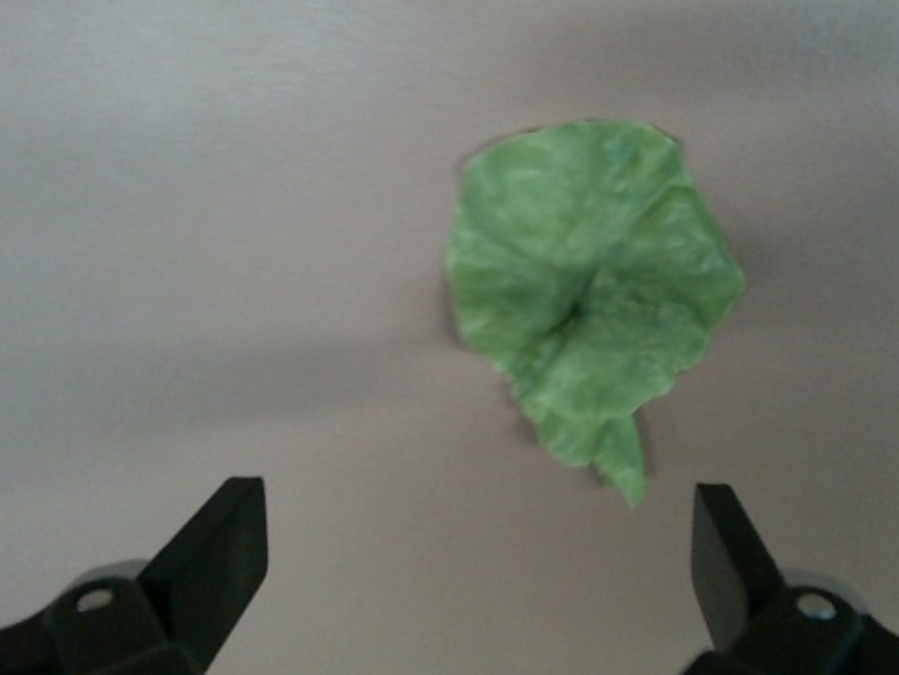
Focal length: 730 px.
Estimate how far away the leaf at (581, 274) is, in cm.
27.9
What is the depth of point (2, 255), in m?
0.273
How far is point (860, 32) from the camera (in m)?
0.255
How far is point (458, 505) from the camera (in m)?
0.306
